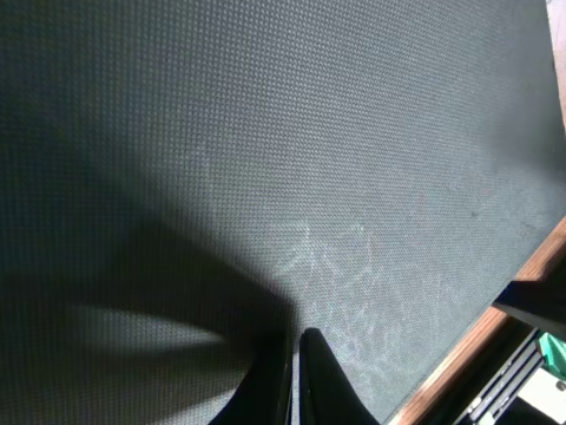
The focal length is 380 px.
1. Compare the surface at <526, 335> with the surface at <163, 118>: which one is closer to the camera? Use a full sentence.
The surface at <526, 335> and the surface at <163, 118> differ in depth, and the closer of them is the surface at <163, 118>.
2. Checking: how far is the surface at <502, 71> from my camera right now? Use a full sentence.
The estimated depth of the surface at <502, 71> from the camera is 5.2 inches.
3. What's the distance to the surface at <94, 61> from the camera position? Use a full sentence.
The camera sees the surface at <94, 61> at a depth of 2.7 inches.
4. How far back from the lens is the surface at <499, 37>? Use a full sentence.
The z-distance from the camera to the surface at <499, 37> is 4.9 inches.
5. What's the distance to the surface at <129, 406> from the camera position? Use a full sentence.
The depth of the surface at <129, 406> is 3.3 inches.
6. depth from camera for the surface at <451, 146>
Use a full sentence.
The surface at <451, 146> lies at roughly 4.9 inches from the camera.
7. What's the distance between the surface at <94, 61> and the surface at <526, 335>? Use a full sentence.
The distance of the surface at <94, 61> from the surface at <526, 335> is about 14.1 inches.
